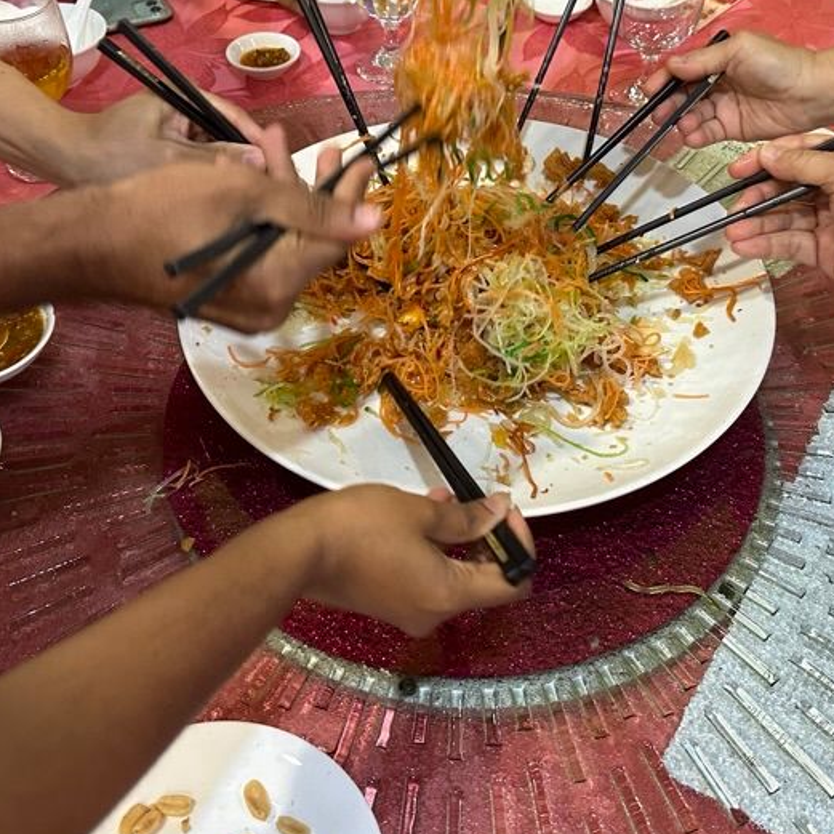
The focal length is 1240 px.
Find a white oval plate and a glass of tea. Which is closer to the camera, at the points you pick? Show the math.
White oval plate: at (557, 466), depth ≈ 73.8 cm
Glass of tea: at (21, 34), depth ≈ 92.1 cm
Compare the depths: 73.8 < 92.1
Answer: white oval plate
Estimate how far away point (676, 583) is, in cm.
68.8
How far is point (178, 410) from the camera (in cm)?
78.6
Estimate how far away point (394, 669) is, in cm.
65.5
